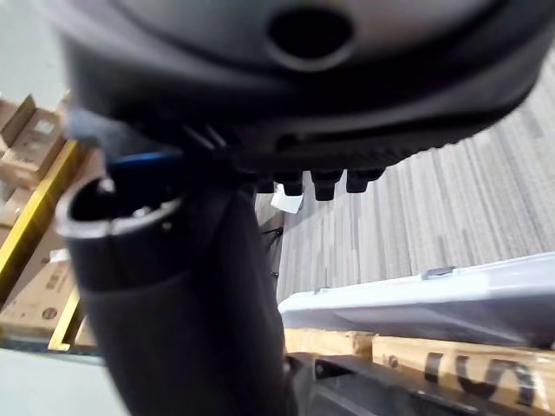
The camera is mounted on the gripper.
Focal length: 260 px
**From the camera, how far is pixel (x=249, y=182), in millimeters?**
Estimated at 70 millimeters.

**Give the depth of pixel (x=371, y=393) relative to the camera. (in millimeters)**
133 millimeters or so.

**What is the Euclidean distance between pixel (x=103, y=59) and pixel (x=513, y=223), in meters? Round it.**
The distance is about 0.78 meters.

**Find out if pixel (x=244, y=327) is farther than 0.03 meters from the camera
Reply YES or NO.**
YES.

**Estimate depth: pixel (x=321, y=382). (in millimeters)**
150 millimeters.

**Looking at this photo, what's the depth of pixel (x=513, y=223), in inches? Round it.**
Maybe 23 inches.

